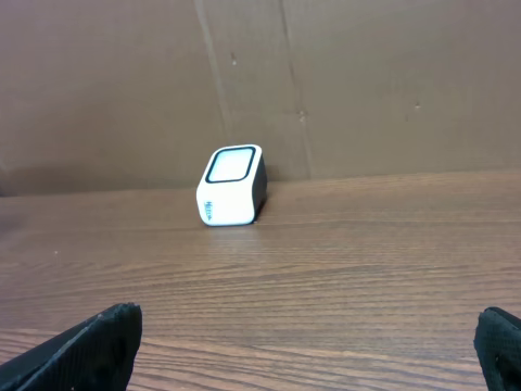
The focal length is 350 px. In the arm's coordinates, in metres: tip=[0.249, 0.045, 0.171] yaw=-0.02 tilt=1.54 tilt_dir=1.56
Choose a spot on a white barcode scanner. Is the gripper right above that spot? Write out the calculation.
White barcode scanner: pixel (231, 189)
Where the gripper would land: below the image
Gap right in the image ≈ -0.139 m
Gap up in the image ≈ 0.394 m
Image right, in the arm's axes = (cos(yaw), sin(yaw)) = (cos(-0.02), sin(-0.02)) = (1.000, -0.020)
Image up, in the arm's axes = (-sin(yaw), cos(yaw)) = (0.020, 1.000)
Move = gap right * image right + gap up * image up = -0.139 * (1.000, -0.020) + 0.394 * (0.020, 1.000) = (-0.131, 0.397) m
Target = tip + move = (0.249, 0.045) + (-0.131, 0.397) = (0.118, 0.442) m
Distance to move = sqrt((-0.131)^2 + 0.397^2) = 0.418 m
Lined up (within 0.02 m)? 0.418 >= 0.02, so no
